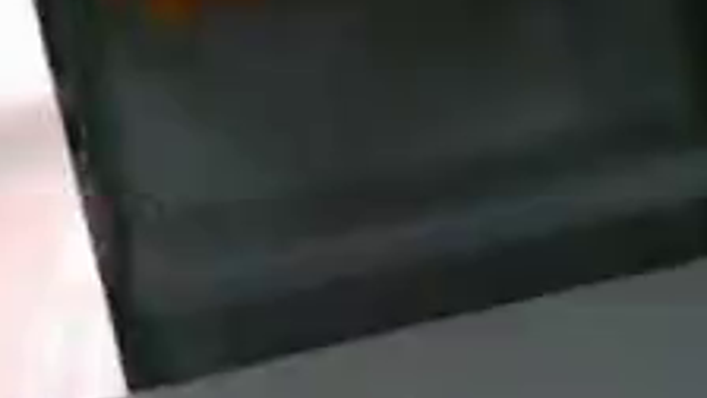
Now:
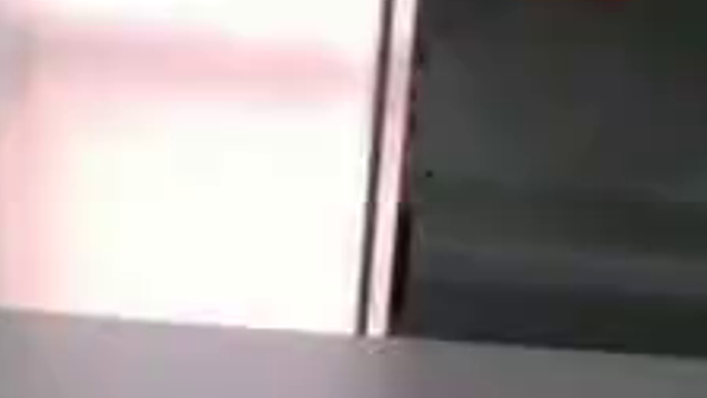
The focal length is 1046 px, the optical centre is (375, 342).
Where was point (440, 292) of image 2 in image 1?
[211, 319]
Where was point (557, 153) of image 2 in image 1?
[281, 151]
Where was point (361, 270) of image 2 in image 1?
hidden
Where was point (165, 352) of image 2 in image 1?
out of view
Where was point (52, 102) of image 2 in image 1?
out of view
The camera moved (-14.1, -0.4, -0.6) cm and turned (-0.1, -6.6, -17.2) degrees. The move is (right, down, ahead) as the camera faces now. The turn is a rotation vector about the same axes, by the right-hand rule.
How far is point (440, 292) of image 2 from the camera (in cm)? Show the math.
Same point in image 1: (211, 319)
Lens distortion: small
Without the rotation = (211, 319) rotated by (0.1, 6.6, 17.2) degrees = (345, 288)
Parallax in x = 345 - 440 = -95 px
Pixels from centre = 345 - 375 = -30 px
Depth = (focal length * move right - pixels from centre * move ahead) / parallax = (1046 * (-14.1) - (-30) * (-0.6)) / (-95) = (-14748.6 - 18) / (-95) = -14766.6 / (-95) = 155.4 cm
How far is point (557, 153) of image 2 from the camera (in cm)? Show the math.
Same point in image 1: (281, 151)
Lens distortion: small
Without the rotation = (281, 151) rotated by (0.1, 6.6, 17.2) degrees = (461, 148)
Parallax in x = 461 - 557 = -96 px
Pixels from centre = 461 - 375 = 86 px
Depth = (focal length * move right - pixels from centre * move ahead) / parallax = (1046 * (-14.1) - 86 * (-0.6)) / (-96) = (-14748.6 - (-51.6)) / (-96) = -14697 / (-96) = 153.1 cm
